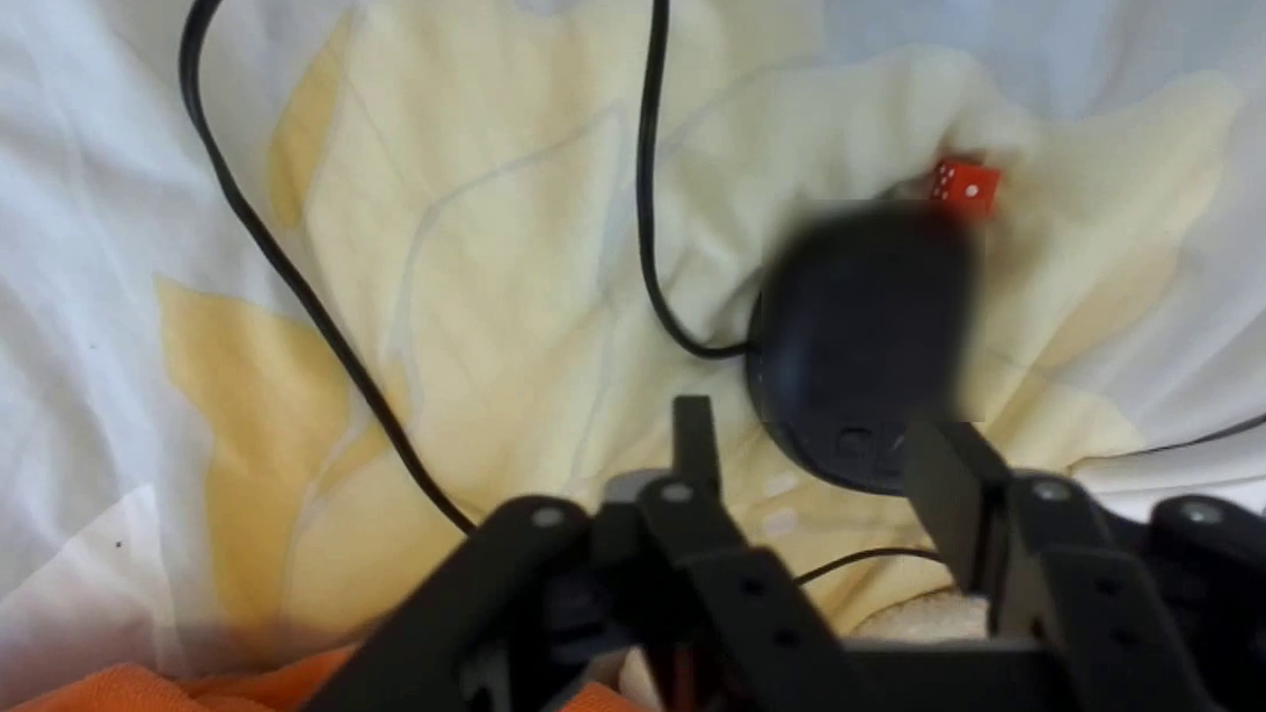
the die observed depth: 10.9 inches.
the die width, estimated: 0.9 inches.
